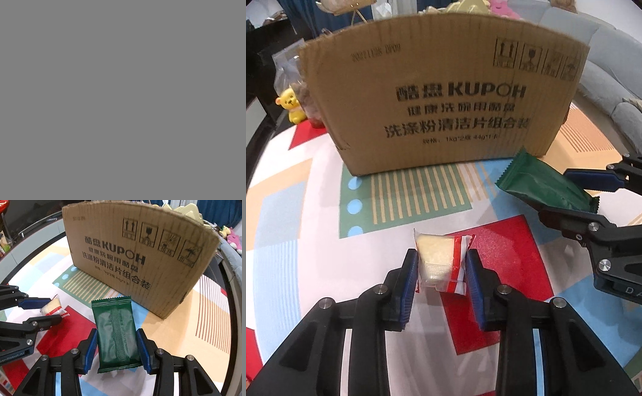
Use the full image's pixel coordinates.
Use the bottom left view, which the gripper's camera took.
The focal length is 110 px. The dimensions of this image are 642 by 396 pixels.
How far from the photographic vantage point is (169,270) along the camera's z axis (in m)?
0.101

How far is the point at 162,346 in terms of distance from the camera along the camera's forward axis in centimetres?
14.7

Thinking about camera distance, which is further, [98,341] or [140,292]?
[140,292]

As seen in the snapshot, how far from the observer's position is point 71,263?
10.08 inches

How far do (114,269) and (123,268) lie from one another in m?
0.021

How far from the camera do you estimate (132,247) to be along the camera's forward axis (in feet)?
0.364

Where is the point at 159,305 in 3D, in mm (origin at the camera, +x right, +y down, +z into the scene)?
(57, 10, 150)

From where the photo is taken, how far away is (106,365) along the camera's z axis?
0.096 metres

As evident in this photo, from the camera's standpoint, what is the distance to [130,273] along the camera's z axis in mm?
142

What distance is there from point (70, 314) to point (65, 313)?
35mm

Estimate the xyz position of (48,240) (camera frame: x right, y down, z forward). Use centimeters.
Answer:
(-85.3, -69.4, 91.5)

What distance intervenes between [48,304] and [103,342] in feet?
0.346

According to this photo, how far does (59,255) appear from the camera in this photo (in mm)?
285

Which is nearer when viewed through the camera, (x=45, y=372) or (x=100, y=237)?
(x=45, y=372)

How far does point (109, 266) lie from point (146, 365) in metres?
0.140

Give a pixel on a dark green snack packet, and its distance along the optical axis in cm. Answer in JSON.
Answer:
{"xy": [116, 331], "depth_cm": 11.3}

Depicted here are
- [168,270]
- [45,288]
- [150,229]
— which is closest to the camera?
[150,229]

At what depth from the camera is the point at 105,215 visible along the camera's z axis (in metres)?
0.095
